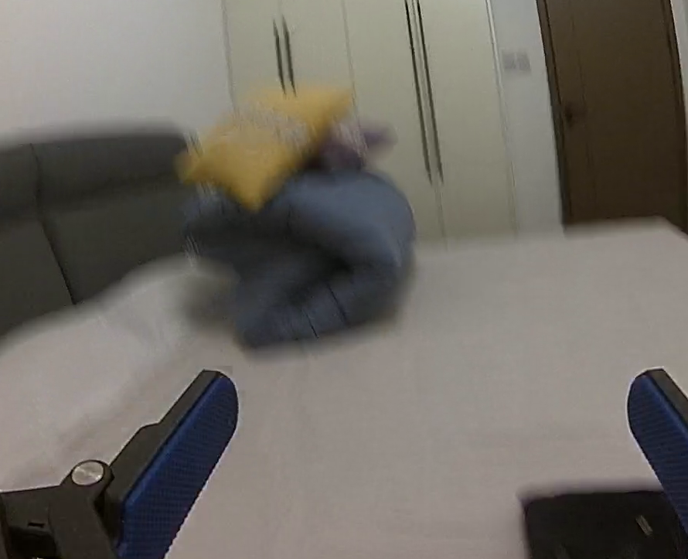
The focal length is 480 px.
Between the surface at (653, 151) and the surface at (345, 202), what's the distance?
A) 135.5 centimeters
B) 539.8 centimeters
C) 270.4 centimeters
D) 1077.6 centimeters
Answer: C)
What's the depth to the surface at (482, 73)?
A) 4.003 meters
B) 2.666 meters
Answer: B)
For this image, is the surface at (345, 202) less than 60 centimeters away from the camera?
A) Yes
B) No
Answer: B)
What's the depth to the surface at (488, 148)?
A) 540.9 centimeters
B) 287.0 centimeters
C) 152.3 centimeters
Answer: B)
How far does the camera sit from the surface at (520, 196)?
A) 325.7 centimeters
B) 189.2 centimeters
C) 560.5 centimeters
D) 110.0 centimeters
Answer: A)
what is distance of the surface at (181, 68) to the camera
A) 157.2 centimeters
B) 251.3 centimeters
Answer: B)
